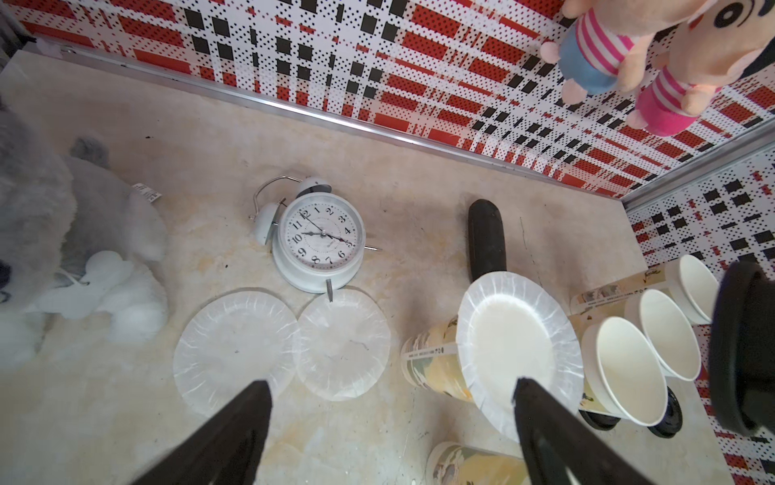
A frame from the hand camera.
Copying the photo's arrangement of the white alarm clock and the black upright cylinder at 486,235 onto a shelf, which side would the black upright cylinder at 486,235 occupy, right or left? right
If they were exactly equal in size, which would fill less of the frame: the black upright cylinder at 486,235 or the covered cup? the black upright cylinder
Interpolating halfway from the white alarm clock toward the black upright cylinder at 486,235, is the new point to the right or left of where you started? right
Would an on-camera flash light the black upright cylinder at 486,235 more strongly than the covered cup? no
